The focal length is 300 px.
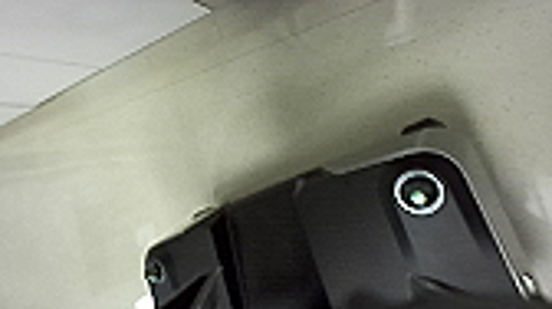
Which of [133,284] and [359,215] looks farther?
[133,284]

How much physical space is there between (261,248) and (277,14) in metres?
0.561

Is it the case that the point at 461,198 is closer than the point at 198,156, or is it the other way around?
the point at 461,198

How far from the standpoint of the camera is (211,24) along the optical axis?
0.850 metres

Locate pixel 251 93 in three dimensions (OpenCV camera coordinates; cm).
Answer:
(-6.5, -16.6, 80.9)

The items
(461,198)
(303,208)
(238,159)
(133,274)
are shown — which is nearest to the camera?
(461,198)

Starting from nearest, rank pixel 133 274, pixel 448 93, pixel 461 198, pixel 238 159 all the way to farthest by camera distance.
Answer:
pixel 461 198
pixel 448 93
pixel 238 159
pixel 133 274

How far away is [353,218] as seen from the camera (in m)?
0.411

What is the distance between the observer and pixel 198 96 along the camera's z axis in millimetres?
901

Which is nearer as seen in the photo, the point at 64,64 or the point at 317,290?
the point at 317,290

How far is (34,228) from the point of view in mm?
1538

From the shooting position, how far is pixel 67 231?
1374 mm

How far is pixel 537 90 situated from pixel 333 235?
44.0 cm

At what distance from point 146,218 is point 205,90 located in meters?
0.540

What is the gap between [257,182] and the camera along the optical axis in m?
0.821

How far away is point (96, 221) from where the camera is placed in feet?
4.089

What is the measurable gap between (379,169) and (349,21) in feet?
1.373

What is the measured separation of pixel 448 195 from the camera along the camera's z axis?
0.349 metres

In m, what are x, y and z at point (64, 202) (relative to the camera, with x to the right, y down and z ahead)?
(-0.973, 0.220, 1.365)

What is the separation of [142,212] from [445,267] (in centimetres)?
101.2

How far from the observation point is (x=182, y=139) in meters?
0.952

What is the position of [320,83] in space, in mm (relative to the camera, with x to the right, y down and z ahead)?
(108, -169, 710)

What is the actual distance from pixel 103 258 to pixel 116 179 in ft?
1.210
